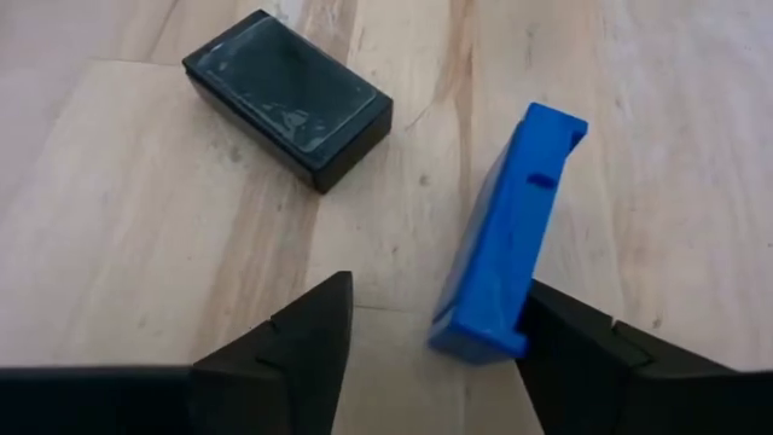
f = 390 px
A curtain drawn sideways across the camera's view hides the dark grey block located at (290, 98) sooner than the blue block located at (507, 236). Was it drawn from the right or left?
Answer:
left
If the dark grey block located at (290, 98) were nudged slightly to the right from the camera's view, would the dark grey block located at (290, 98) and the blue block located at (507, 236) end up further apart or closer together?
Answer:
closer together
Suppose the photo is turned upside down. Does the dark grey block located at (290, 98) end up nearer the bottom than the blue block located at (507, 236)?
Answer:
yes
